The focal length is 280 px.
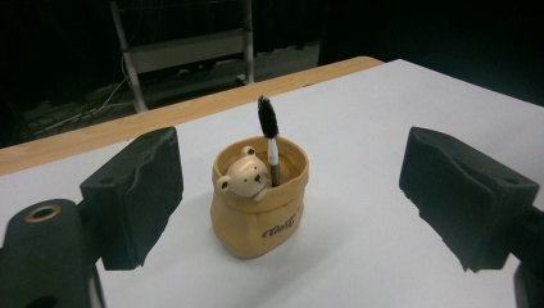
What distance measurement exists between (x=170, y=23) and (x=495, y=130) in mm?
1860

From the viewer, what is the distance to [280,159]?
25.7 cm

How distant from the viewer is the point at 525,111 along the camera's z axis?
1.523 ft

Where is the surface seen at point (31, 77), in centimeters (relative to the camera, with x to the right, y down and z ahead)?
(-132.5, -42.1, 152.1)

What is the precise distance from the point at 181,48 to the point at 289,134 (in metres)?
1.514

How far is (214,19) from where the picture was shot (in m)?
1.944

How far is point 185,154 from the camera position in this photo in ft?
1.154

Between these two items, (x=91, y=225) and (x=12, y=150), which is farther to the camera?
(x=12, y=150)

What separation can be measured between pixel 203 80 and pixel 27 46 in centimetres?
103.7

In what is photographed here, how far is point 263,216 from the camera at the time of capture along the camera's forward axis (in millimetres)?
209

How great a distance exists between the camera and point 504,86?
2.691 ft

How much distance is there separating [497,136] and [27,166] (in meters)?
0.643

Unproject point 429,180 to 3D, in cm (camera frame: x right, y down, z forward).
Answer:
(4.9, 0.8, 8.6)

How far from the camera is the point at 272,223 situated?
0.218m

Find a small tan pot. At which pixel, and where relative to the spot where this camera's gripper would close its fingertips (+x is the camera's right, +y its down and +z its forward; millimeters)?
[261,198], offset (-12, 35, 87)

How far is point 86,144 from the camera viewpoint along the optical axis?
0.390m

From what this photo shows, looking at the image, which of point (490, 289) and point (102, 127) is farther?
point (102, 127)

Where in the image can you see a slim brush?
[268, 136]

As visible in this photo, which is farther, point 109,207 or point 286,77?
point 286,77
